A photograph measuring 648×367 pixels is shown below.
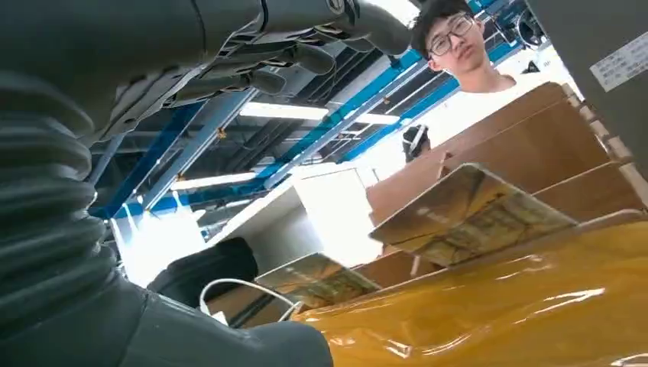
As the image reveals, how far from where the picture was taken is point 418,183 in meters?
0.30

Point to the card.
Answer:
[474,215]

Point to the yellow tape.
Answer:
(497, 306)
